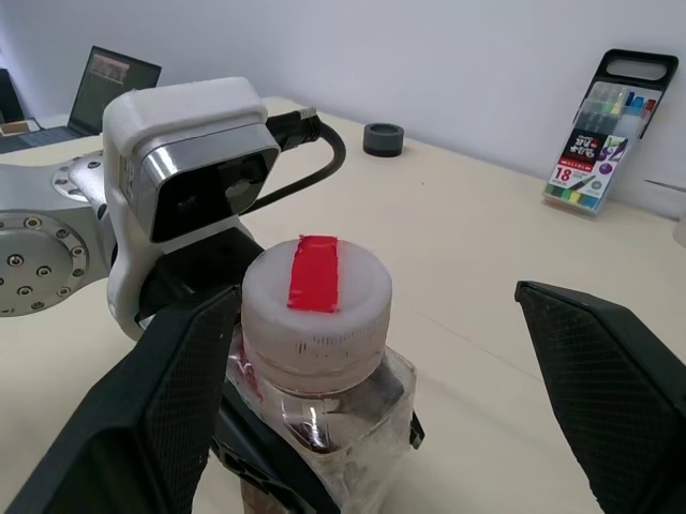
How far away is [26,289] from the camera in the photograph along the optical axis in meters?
0.183

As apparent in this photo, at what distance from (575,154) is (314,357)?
1.809 feet

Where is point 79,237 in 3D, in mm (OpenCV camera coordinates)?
(-117, -9, 190)

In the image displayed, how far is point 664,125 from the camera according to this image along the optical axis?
52.7cm

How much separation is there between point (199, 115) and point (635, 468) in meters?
0.124

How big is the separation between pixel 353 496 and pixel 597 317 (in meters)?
0.090

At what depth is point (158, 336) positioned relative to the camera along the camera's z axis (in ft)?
0.233

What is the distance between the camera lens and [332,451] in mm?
111

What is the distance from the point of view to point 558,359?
8.6 cm

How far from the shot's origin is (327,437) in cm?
11.2

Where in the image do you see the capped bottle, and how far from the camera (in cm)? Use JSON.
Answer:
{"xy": [321, 353], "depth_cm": 10.2}

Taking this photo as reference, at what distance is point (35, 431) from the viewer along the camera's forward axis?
0.244 metres

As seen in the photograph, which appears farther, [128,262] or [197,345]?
[128,262]

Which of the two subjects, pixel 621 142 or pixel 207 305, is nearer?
pixel 207 305

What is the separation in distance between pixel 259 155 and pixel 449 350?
242 mm

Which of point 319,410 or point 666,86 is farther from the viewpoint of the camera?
point 666,86

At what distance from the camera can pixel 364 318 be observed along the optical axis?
4.06 inches

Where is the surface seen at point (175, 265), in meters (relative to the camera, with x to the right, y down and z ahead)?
(-0.060, 0.003, 0.156)
